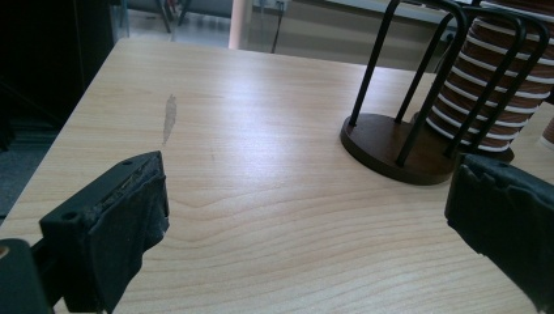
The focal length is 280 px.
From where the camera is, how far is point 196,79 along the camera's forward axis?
33.4cm

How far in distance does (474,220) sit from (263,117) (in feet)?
0.740

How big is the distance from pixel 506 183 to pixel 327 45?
1.686 metres

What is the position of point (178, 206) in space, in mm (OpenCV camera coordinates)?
(-59, 29, 169)

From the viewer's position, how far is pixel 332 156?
248mm

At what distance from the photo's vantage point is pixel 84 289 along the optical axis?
0.188ft

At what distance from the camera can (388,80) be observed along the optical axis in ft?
1.611

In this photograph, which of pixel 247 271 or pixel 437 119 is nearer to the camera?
pixel 247 271

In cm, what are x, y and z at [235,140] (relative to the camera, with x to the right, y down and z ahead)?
(-3.5, -1.4, 24.0)

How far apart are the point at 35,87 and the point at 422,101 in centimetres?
144.3

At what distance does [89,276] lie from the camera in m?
0.056

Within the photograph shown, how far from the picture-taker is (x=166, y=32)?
9.598ft

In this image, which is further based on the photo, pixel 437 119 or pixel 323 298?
pixel 437 119

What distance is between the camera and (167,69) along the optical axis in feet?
1.120

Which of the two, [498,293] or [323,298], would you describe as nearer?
[323,298]

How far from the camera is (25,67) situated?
1.120 metres

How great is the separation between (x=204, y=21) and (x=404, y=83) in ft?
12.197

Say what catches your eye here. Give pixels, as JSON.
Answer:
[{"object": "holder", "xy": [395, 148]}]
